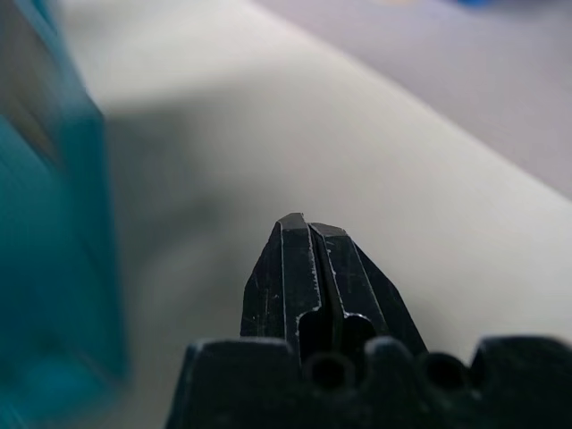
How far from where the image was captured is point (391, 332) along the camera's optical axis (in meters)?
0.061

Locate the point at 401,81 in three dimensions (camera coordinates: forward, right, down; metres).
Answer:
(0.197, 0.068, -0.075)

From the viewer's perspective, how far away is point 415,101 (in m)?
0.186

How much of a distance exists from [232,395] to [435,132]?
15.8cm

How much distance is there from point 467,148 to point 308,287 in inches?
5.21

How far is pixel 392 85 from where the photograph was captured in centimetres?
19.6

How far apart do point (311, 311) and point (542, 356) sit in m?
0.037

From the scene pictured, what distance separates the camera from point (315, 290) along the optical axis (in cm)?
6.6

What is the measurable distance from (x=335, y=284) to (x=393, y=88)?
0.159 meters

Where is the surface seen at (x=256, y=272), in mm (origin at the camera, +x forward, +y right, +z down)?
(73, -5, 12)

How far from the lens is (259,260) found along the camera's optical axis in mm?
76

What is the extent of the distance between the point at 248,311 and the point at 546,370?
49 millimetres

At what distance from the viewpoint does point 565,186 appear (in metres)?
0.146

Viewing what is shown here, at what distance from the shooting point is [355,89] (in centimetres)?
19.4

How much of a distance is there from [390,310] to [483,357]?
1.6cm

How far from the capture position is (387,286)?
6.9cm

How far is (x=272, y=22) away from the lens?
242 millimetres

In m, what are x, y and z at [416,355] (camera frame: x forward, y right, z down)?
(0.059, 0.023, 0.024)
